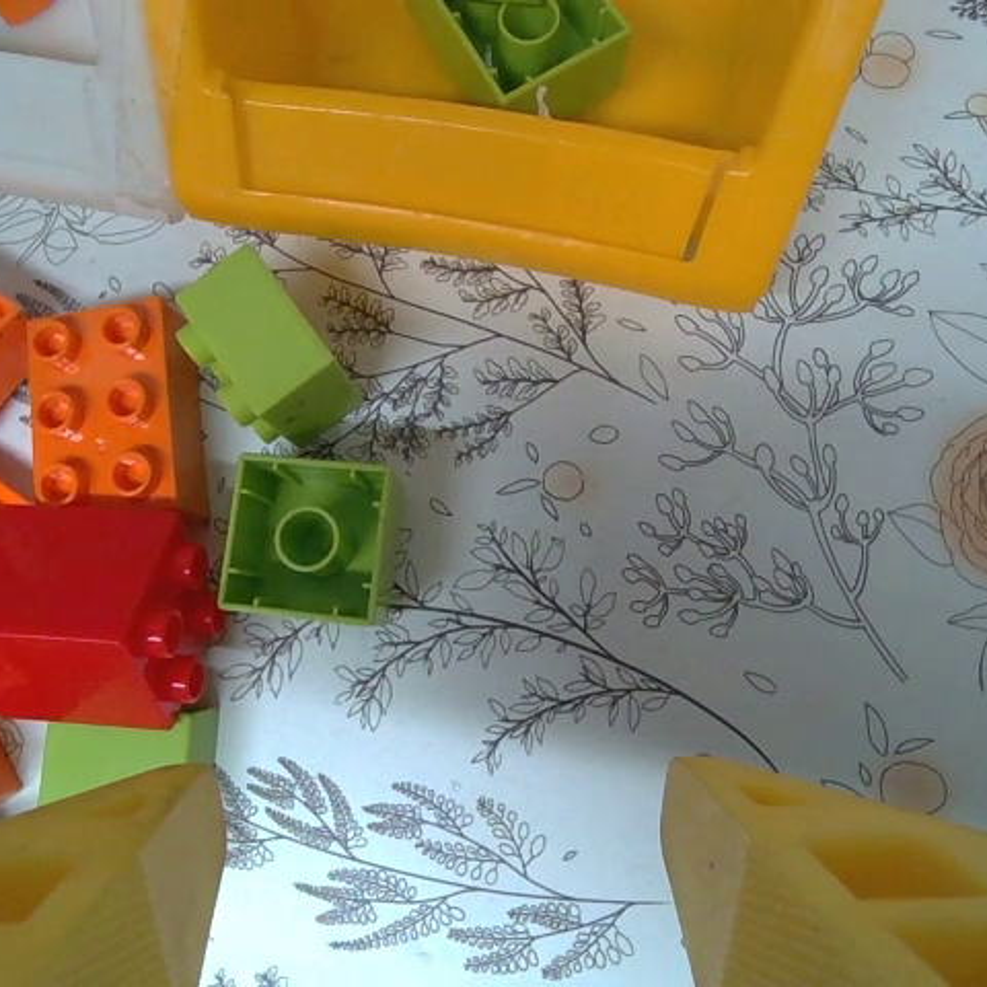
Which direction, right or left, must x grow across the image so that the light green brick at 521,42 gets a smaller x than the orange lego at 116,401?
Answer:
Left.
Were the orange lego at 116,401 swapped with the light green brick at 521,42, would the orange lego at 116,401 move toward the left side of the frame?
Answer:
No.
